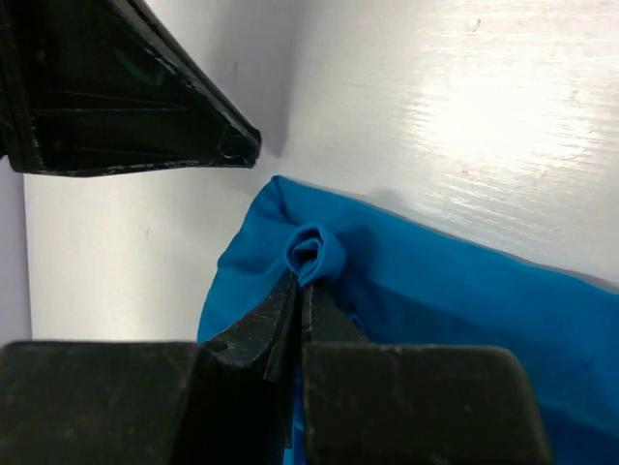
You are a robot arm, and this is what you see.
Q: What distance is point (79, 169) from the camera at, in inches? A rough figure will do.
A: About 5 inches
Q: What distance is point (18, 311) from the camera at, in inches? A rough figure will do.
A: About 19 inches
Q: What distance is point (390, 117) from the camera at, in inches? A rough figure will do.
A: About 5 inches
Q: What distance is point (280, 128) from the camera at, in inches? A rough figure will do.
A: About 7 inches
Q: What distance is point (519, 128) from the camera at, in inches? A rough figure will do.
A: About 4 inches
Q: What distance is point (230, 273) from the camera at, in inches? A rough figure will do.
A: About 7 inches
